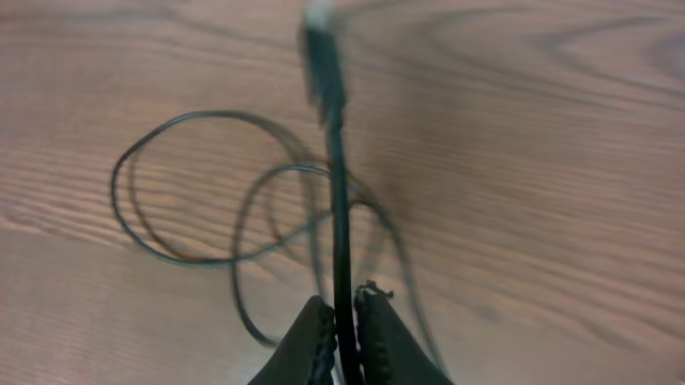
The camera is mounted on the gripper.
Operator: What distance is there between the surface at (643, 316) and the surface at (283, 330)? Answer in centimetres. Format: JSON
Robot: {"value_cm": 27}
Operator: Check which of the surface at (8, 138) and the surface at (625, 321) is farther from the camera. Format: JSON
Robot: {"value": "surface at (8, 138)"}
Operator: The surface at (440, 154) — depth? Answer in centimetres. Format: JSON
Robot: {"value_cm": 30}
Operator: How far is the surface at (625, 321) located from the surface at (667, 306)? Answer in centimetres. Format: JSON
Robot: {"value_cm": 3}
